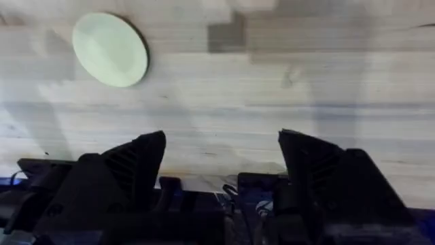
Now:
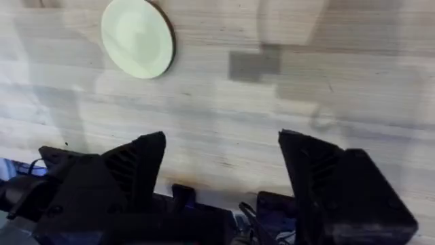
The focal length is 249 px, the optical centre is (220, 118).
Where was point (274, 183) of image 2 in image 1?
[251, 164]
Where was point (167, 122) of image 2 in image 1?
[148, 123]
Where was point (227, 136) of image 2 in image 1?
[205, 130]
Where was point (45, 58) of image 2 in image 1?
[14, 74]
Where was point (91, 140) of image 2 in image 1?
[73, 147]
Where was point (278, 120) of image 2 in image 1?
[250, 112]
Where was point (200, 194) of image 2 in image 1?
[186, 183]
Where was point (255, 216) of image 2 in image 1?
[237, 194]
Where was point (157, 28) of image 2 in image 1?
[130, 40]
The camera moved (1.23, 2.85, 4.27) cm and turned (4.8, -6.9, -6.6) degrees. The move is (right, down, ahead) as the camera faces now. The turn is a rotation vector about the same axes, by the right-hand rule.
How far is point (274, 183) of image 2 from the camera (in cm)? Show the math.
Match in image 1: (251, 164)
Lens distortion: small
With the camera's turn undone = (251, 164) rotated by (-4.8, 6.9, 6.6) degrees = (276, 192)
Parallax in y = 192 - 183 = 9 px, too small to triangulate
Estimated depth ≈ 41.4 cm
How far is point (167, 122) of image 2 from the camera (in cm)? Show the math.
Match in image 1: (148, 123)
Lens distortion: small
With the camera's turn undone = (148, 123) rotated by (-4.8, 6.9, 6.6) degrees = (178, 137)
Parallax in y = 137 - 122 = 15 px
Pixels from centre = 137 - 118 = 19 px
Depth = (focal length * move down - pixels from centre * move ahead) / parallax = (249 * 2.85 - 19 * 4.27) / 15 = (709.65 - 81.13) / 15 = 628.52 / 15 = 41.9 cm
